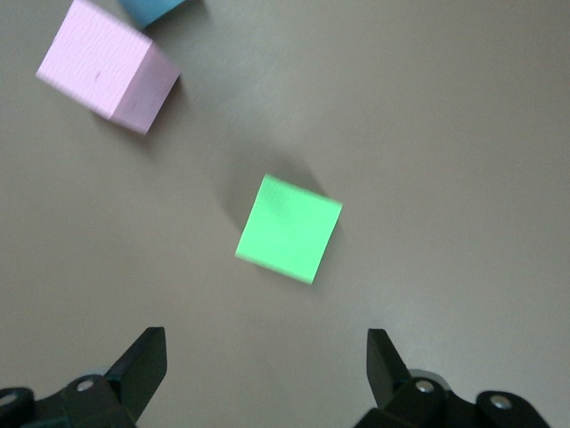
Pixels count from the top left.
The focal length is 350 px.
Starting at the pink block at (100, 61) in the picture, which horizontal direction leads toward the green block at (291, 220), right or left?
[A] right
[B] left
A
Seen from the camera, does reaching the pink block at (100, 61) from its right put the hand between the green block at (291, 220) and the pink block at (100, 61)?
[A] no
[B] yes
B
